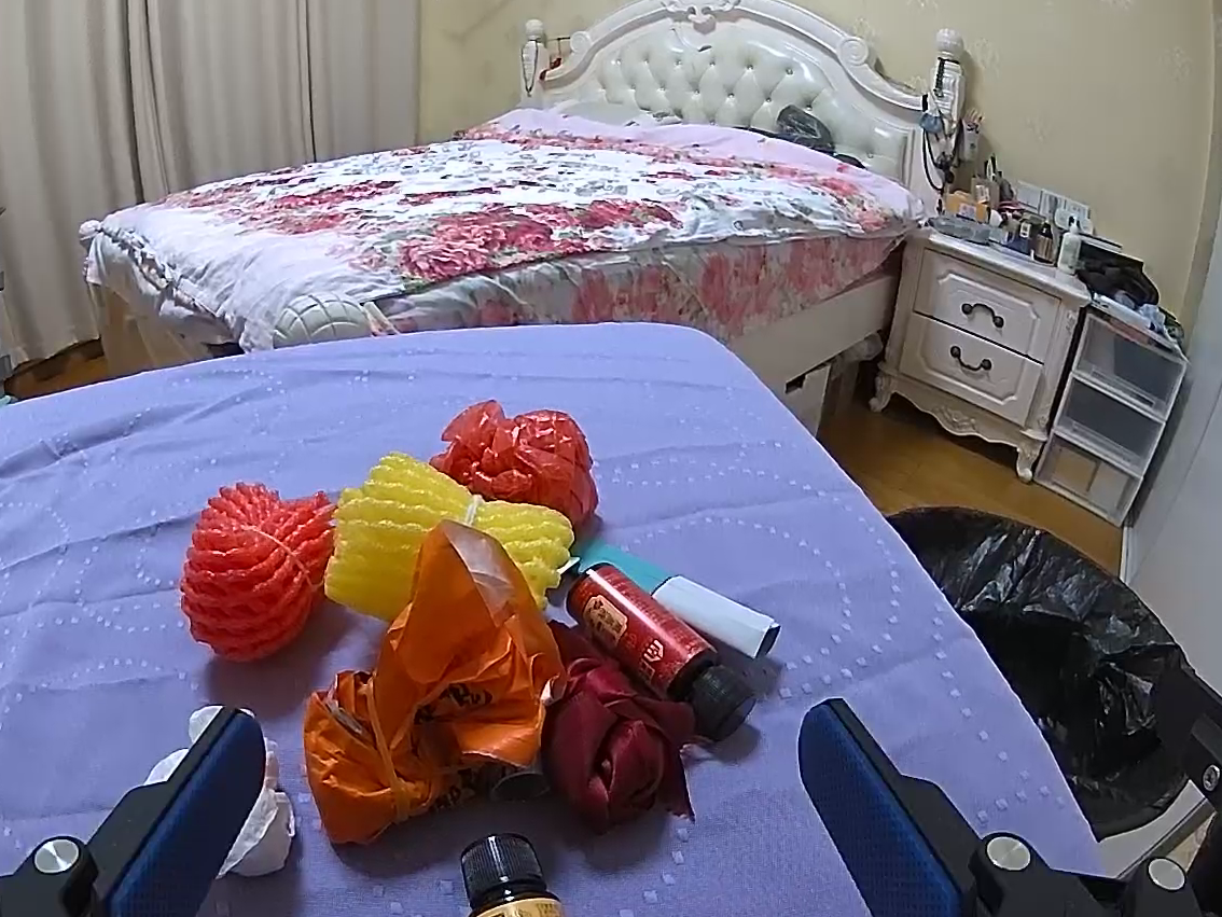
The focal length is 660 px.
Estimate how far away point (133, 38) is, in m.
1.70
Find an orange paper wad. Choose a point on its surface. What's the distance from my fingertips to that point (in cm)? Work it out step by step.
Where the fingertips would meet: at (527, 704), depth ≈ 13.1 cm
Orange paper wad: at (456, 694), depth ≈ 16.7 cm
Ahead = object depth − fingertip depth = 16.7 − 13.1 = 3.6 cm
Right of the fingertips ≈ -1.8 cm
Down from the fingertips ≈ 0.7 cm
Straight-line distance = √(ahead² + right² + down²) = √(3.6² + (-1.8)² + 0.7²) = 4.1 cm
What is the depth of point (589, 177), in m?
1.20
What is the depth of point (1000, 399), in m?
1.41
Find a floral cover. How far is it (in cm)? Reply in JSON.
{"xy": [540, 218], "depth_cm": 79.7}
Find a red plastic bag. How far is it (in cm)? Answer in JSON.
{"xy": [533, 456], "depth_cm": 25.7}
